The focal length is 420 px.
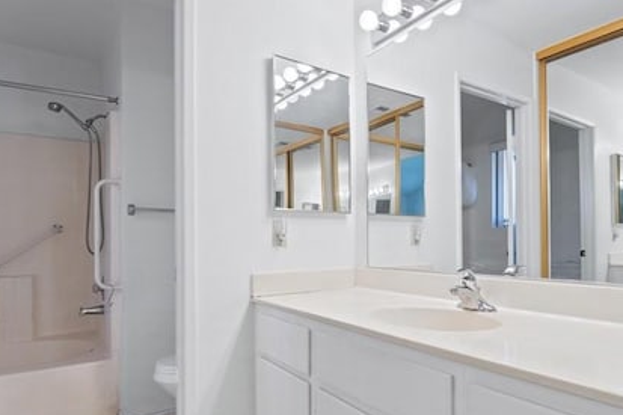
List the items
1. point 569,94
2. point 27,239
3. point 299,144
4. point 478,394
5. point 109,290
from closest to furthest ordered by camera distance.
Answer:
point 478,394 < point 569,94 < point 299,144 < point 109,290 < point 27,239

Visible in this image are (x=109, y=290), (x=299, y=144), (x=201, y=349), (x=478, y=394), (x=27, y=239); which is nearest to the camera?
(x=478, y=394)

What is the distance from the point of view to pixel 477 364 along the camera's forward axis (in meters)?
0.82

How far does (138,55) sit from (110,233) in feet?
3.58

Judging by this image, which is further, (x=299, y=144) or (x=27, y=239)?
(x=27, y=239)

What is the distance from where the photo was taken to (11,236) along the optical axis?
3.25 meters

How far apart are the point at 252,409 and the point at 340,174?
1.12m

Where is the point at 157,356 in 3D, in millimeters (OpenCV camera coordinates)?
(-912, 905, 2584)

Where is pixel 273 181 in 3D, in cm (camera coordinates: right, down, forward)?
(-15, -10, 183)

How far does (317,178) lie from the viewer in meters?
1.99

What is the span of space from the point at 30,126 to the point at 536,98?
11.1ft

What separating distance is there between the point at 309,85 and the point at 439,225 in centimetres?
87

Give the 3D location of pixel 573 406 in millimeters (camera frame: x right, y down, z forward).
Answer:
(449, 339, 649)

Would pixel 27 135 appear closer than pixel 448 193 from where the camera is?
No

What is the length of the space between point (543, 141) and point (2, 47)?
3520 millimetres

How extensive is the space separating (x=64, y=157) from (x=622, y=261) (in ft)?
11.9

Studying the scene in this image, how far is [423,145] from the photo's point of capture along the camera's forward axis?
6.33 ft

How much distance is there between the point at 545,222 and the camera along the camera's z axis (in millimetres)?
1386

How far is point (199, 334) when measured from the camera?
1.64 metres

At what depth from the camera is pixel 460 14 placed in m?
1.73

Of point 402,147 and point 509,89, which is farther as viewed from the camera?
point 402,147

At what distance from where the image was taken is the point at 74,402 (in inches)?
93.5

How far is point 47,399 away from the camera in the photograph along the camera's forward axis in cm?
230
